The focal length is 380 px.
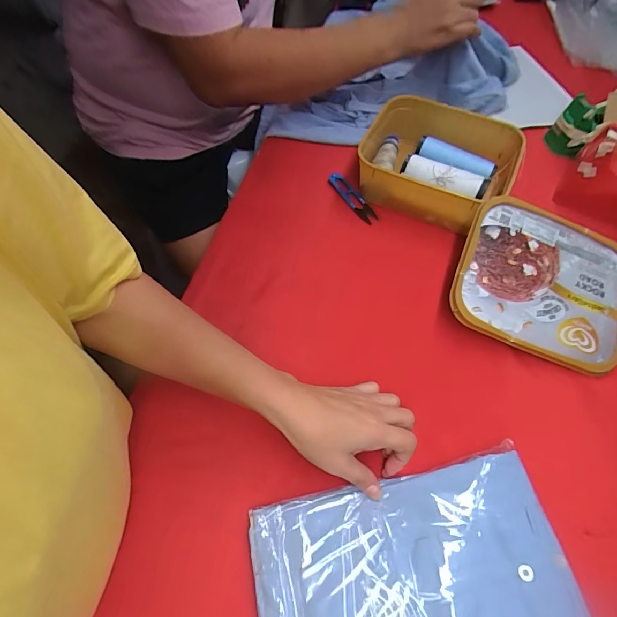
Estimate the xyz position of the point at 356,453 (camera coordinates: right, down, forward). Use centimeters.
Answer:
(4.3, 12.7, 32.6)

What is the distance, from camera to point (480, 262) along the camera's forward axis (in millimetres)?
415

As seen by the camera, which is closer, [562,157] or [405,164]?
[405,164]

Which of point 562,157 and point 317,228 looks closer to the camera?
point 317,228

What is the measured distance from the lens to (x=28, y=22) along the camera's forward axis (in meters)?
1.298

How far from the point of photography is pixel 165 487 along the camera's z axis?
34.7 centimetres

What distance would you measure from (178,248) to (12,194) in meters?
0.576

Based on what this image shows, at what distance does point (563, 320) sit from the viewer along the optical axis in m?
0.407

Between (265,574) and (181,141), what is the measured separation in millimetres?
696

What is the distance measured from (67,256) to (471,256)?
37.8cm

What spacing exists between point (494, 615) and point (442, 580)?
0.133ft

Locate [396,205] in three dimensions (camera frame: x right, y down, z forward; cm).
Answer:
(12.0, -14.0, 51.1)

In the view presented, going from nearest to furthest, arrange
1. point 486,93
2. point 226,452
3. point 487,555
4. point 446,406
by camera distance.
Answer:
point 487,555 < point 226,452 < point 446,406 < point 486,93

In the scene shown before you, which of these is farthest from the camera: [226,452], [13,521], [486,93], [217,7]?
[486,93]

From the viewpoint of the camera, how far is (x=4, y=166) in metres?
0.210

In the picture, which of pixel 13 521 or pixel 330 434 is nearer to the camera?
pixel 13 521

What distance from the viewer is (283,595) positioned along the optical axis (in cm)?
29.2

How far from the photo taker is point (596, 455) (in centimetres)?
36.1

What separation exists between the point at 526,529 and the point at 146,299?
371 millimetres

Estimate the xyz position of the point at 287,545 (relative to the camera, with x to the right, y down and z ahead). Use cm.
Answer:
(-1.7, 19.9, 31.3)

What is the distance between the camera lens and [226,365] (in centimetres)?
32.1

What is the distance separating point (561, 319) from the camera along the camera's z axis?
1.335 ft

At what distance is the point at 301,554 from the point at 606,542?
27.1 centimetres
